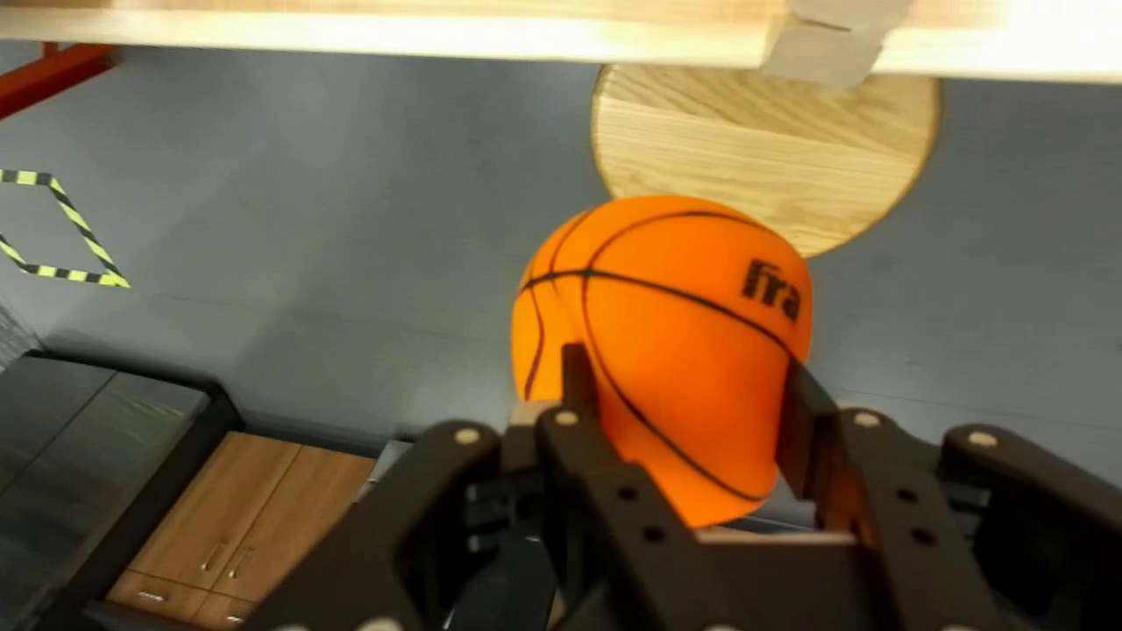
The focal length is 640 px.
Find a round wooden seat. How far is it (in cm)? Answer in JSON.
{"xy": [746, 149], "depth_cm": 66.9}
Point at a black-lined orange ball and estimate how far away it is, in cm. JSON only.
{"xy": [676, 350], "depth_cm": 15.0}
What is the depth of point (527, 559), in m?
2.056
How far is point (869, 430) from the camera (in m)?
0.121
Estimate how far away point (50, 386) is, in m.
2.729
